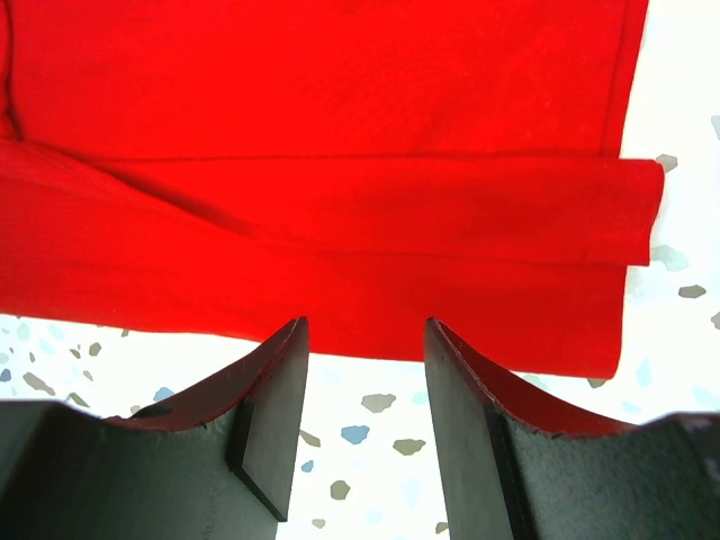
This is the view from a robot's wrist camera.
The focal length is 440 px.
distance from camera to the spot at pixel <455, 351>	112 mm.
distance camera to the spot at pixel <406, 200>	220 mm.
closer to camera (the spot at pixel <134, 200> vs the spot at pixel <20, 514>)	The spot at pixel <20, 514>.
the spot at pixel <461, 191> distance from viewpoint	212 mm.
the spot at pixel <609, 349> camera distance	203 mm.
